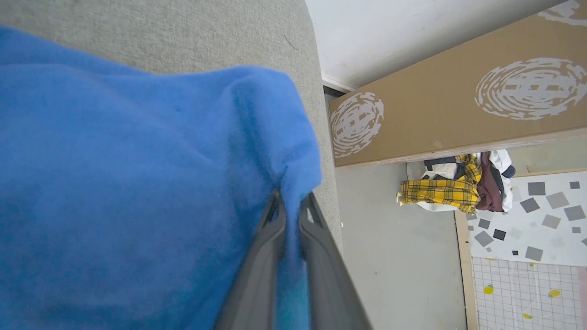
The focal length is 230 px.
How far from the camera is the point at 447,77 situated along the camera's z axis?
1.861 ft

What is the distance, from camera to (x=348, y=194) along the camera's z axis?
83.8 cm

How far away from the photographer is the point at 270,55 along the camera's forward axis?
218 mm

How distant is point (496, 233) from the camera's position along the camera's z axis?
4.356ft

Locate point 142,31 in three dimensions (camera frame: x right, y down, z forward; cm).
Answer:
(-9.3, -8.3, 13.8)

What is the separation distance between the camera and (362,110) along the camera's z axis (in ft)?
2.392

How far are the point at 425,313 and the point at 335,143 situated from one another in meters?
0.960

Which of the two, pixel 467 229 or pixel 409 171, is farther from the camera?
pixel 467 229

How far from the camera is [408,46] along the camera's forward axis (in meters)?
0.598

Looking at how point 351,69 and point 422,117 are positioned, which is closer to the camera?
point 422,117

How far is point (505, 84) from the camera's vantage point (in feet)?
1.609

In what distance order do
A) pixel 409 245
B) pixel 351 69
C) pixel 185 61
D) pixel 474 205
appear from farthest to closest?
pixel 409 245, pixel 474 205, pixel 351 69, pixel 185 61

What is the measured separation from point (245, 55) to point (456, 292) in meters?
1.721

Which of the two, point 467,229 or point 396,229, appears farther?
point 467,229

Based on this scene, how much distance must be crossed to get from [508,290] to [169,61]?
1.984 meters

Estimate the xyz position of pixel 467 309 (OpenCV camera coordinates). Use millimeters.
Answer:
(1143, 946, 1406)

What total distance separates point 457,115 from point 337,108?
1.167 feet

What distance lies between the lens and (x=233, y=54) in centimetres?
18.4

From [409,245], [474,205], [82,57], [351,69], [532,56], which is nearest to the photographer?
[82,57]

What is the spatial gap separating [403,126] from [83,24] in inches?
27.09

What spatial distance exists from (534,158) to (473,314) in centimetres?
103.5

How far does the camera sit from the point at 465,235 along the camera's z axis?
4.510ft

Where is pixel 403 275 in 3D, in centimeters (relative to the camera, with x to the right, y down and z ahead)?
(49.2, 49.2, 98.1)
